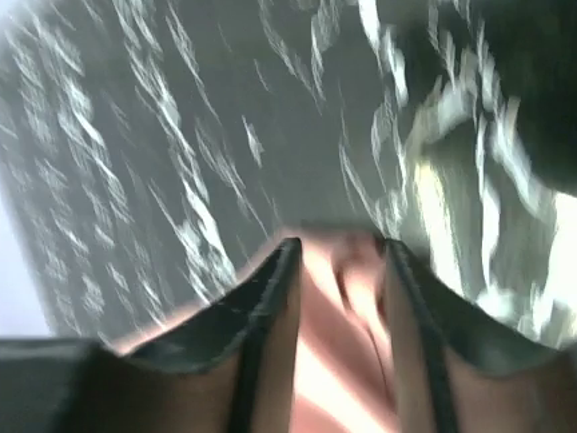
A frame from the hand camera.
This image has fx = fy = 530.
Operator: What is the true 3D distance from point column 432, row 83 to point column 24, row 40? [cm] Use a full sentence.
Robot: distance from point column 432, row 83 to point column 24, row 40 is roughly 43.9 centimetres
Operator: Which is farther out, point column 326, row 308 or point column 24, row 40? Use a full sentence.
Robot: In this photo, of point column 326, row 308 and point column 24, row 40, the more distant one is point column 24, row 40.
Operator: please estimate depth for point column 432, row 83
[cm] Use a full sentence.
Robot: Point column 432, row 83 lies at roughly 17.6 centimetres from the camera.
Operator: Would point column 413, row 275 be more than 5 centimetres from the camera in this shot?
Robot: Yes.
